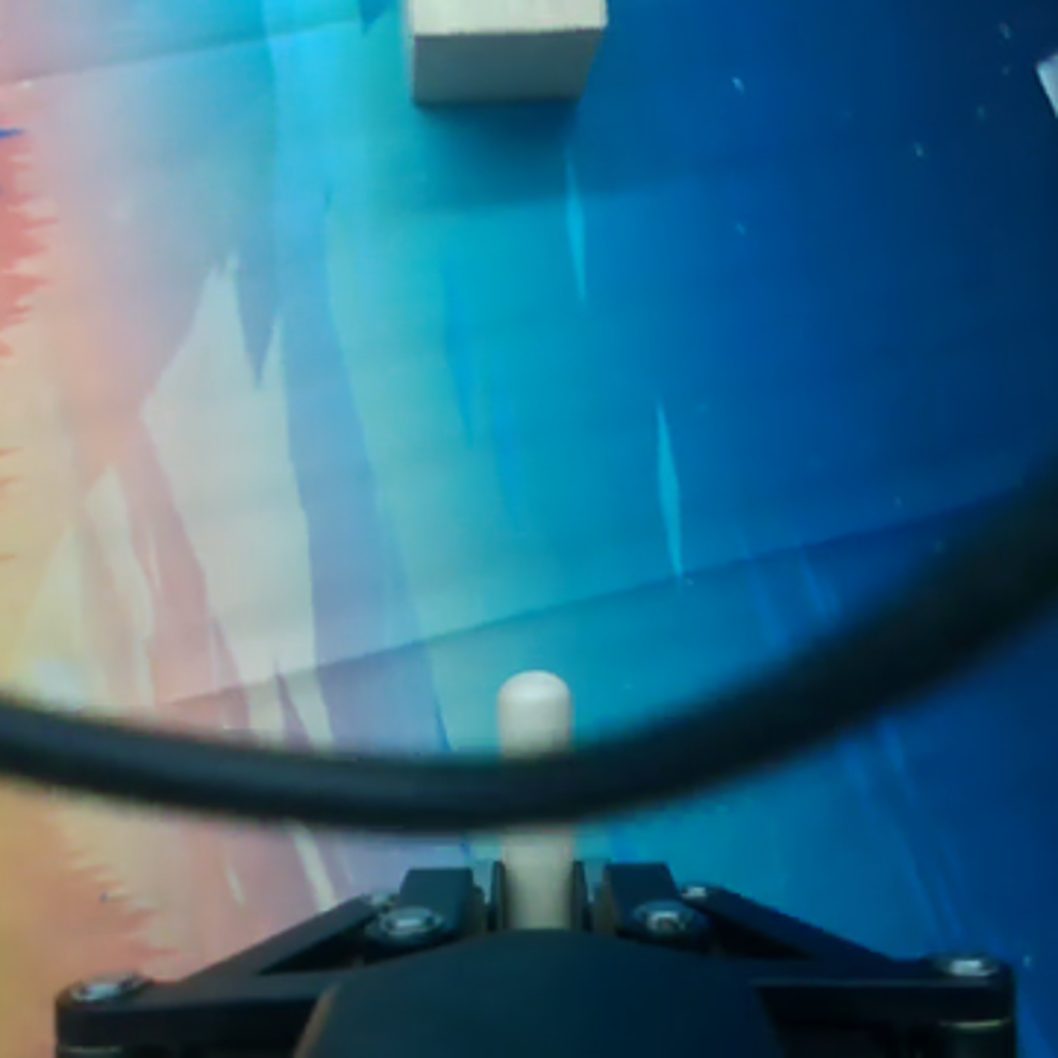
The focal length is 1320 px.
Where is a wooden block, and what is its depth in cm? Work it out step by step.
Location: (498, 48)
Endpoints: (409, 52), (592, 52)
Apparent size = 592 - 409 = 183 px
Real size ~ 5.8 cm
Distance from the camera = focal length * real size / apparent size = 1320 * 5.8 / 183 = 41.8 cm
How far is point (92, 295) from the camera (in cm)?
44.2
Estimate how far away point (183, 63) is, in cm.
44.9
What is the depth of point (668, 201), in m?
0.46
